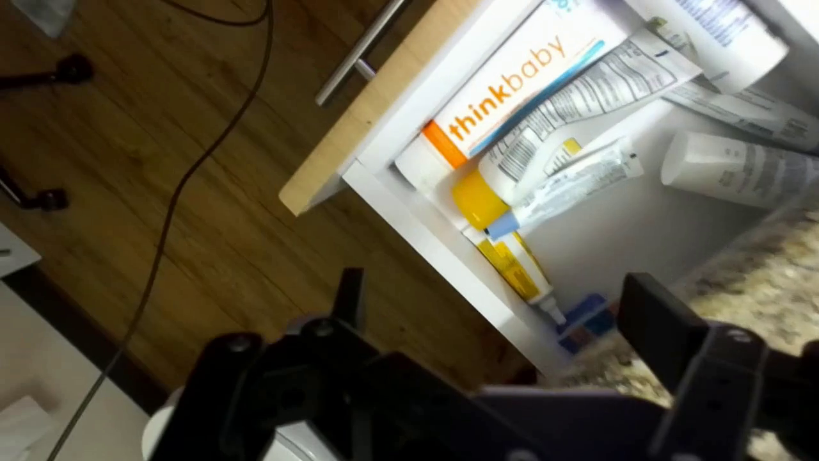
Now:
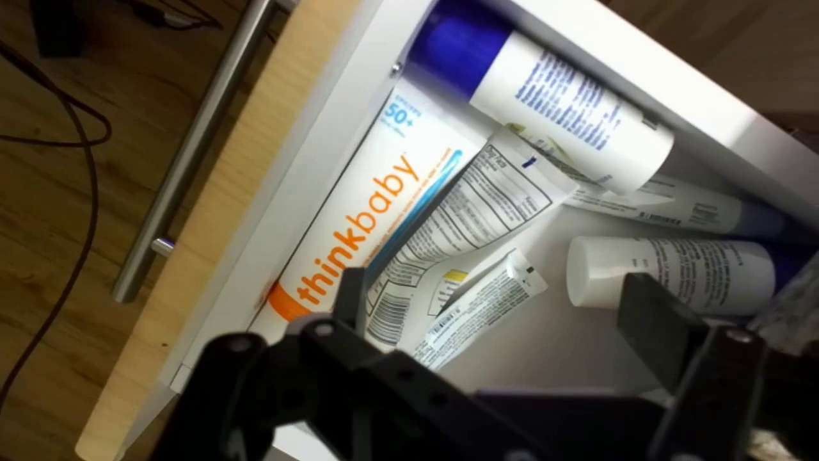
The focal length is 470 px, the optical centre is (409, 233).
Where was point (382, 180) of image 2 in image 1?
[536, 52]
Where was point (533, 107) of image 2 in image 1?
[679, 3]
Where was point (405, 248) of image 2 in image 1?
[548, 102]
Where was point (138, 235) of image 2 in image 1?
[349, 51]
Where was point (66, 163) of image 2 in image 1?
[189, 56]
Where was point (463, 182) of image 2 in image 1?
[602, 63]
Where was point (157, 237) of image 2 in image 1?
[361, 57]
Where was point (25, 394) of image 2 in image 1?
[110, 255]
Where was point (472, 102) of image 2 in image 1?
out of view
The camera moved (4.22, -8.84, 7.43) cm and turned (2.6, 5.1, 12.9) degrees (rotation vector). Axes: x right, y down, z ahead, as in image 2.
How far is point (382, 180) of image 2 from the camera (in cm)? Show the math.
In image 1: (536, 52)
Lens distortion: small
Without the rotation = (536, 52) rotated by (-2.6, -5.1, -12.9) degrees = (451, 60)
Shift in y = 60 - 180 = -120 px
Pixels from centre = 60 - 233 = -173 px
Depth = (focal length * move down - pixels from centre * move ahead) / shift = (470 * (-8.84) - (-173) * 7.43) / (-120) = (-4154.8 - (-1285.39)) / (-120) = -2869.41 / (-120) = 23.9 cm
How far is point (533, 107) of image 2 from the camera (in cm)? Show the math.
In image 1: (679, 3)
Lens distortion: small
Without the rotation = (679, 3) rotated by (-2.6, -5.1, -12.9) degrees = (570, -9)
Shift in y = -9 - 107 = -116 px
Pixels from centre = -9 - 233 = -242 px
Depth = (focal length * move down - pixels from centre * move ahead) / shift = (470 * (-8.84) - (-242) * 7.43) / (-116) = (-4154.8 - (-1798.06)) / (-116) = -2356.74 / (-116) = 20.3 cm
